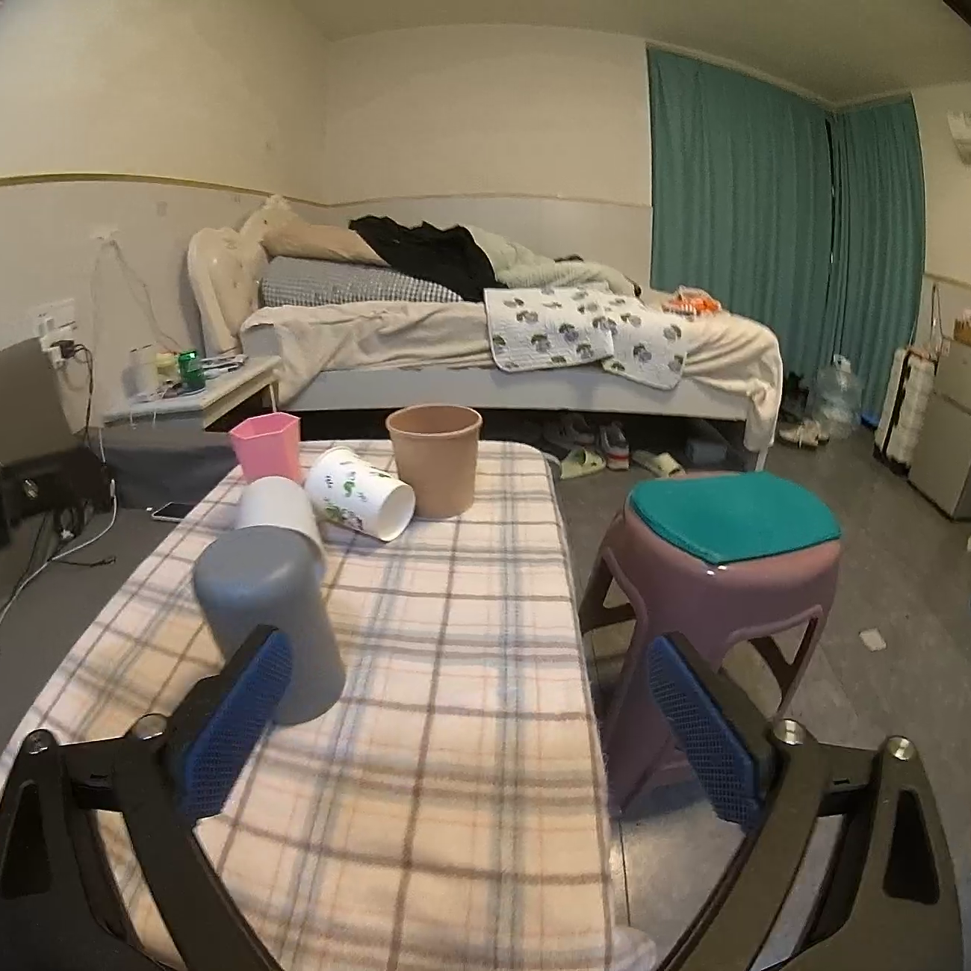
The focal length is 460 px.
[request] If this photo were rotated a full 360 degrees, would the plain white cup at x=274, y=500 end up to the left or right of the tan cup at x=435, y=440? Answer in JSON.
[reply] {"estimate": "left"}
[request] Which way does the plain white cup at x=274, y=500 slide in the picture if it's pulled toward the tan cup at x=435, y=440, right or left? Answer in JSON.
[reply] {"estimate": "right"}
